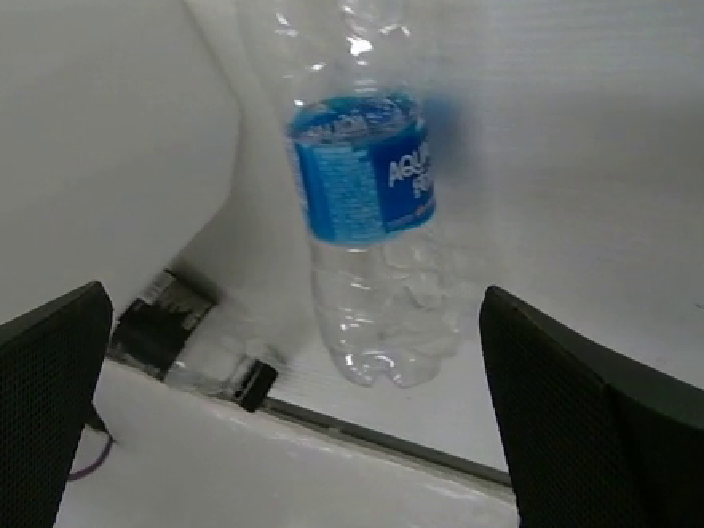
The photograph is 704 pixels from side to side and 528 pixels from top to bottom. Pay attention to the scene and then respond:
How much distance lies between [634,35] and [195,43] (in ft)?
0.627

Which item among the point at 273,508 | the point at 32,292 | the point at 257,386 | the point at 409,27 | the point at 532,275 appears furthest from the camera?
the point at 273,508

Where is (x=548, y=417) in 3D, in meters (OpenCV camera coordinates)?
(0.033, 0.026, 0.108)

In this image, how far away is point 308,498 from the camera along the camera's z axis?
1.652 feet

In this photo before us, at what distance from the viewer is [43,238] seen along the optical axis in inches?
8.63

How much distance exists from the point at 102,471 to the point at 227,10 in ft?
1.961

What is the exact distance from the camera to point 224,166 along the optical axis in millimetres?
317

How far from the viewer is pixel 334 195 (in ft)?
0.777

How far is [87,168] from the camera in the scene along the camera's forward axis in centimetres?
23.4

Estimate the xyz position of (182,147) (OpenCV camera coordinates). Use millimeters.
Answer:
(-78, -54, 284)

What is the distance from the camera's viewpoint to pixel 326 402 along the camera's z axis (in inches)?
16.76

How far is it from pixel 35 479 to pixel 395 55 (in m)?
0.207

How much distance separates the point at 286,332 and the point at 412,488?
0.136 meters

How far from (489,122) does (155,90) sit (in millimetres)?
145

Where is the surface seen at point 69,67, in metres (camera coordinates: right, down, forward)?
(-0.111, -0.077, 0.235)

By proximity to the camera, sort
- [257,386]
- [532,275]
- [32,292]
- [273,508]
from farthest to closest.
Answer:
[273,508] > [257,386] > [532,275] > [32,292]

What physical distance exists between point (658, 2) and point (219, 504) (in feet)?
1.806

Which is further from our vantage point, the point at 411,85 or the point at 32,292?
the point at 411,85

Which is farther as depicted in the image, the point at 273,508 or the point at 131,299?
the point at 273,508

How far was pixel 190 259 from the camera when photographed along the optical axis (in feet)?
1.331

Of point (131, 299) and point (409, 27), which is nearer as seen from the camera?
point (409, 27)

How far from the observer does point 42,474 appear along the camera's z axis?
115 mm

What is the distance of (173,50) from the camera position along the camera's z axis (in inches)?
11.03
